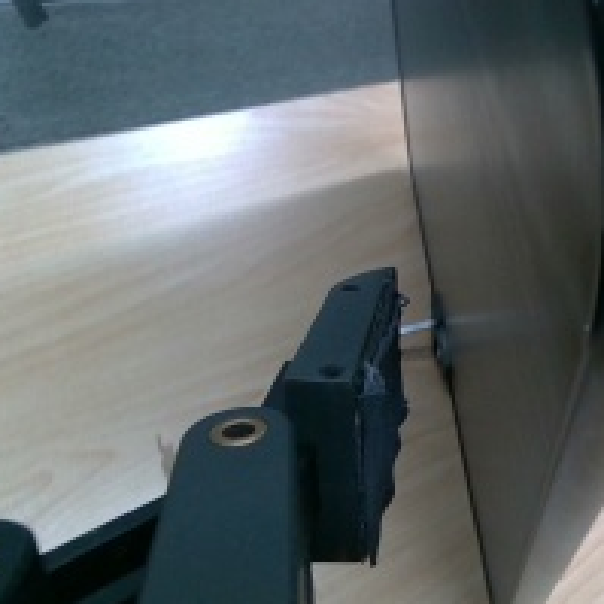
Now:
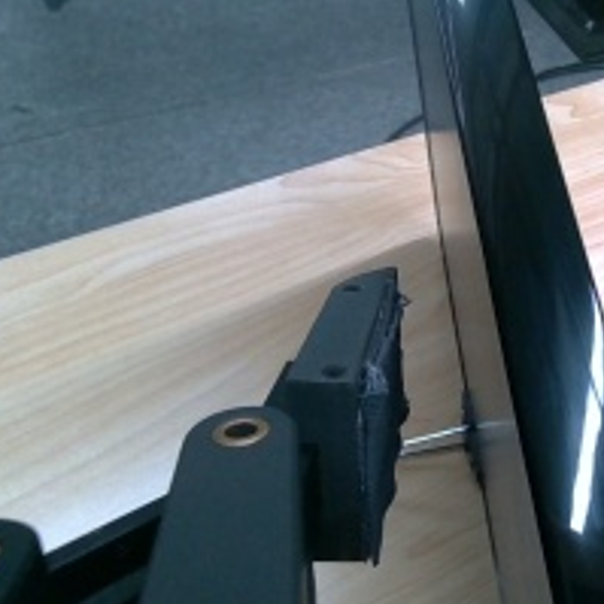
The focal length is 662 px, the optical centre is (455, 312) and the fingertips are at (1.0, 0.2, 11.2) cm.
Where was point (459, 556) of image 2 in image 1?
[427, 454]
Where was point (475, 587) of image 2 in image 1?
[443, 484]
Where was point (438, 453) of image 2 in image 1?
[407, 358]
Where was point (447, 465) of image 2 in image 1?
[416, 370]
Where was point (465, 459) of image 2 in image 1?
[435, 364]
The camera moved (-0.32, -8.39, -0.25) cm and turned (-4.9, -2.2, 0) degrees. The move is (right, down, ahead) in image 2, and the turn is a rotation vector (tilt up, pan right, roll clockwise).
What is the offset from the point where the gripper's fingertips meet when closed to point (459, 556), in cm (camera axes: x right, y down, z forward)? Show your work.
Same point in image 1: (427, 454)
Lens distortion: small
With the camera's turn undone = (427, 454) rotated by (4.9, 2.2, 0) degrees = (453, 396)
Shift in y = 396 - 556 = -160 px
Pixels from centre = 396 - 312 = 84 px
Depth = (focal length × move down - pixels from centre × move ahead) / shift = (662 × (-8.39) - 84 × (-0.25)) / (-160) = (-5554.18 - (-21)) / (-160) = -5533.18 / (-160) = 34.6 cm
Right of the camera = (x - centre x) × depth / focal length = (459 - 455) × 34.6 / 662 = 0.2 cm
Down from the camera = (y - centre y) × depth / focal length = (556 - 312) × 34.6 / 662 = 12.8 cm
From the fingertips = (right, down, depth) - fingertips = (0.2, 12.8, 34.6) - (1.0, 0.2, 11.2) = (-0.8, 12.6, 23.4) cm
Is that point where the fingertips would close? no
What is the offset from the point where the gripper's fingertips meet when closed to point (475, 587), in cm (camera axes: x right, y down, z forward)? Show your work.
Same point in image 1: (443, 484)
Lens distortion: small
With the camera's turn undone = (443, 484) rotated by (4.9, 2.2, 0) degrees = (468, 425)
Shift in y = 425 - 587 = -162 px
Pixels from centre = 425 - 312 = 113 px
Depth = (focal length × move down - pixels from centre × move ahead) / shift = (662 × (-8.39) - 113 × (-0.25)) / (-162) = (-5554.18 - (-28.25)) / (-162) = -5525.93 / (-162) = 34.1 cm
Right of the camera = (x - centre x) × depth / focal length = (475 - 455) × 34.1 / 662 = 1.0 cm
Down from the camera = (y - centre y) × depth / focal length = (587 - 312) × 34.1 / 662 = 14.2 cm
From the fingertips = (right, down, depth) - fingertips = (1.0, 14.2, 34.1) - (1.0, 0.2, 11.2) = (0.0, 14.0, 22.9) cm
Is that point where the fingertips would close? no
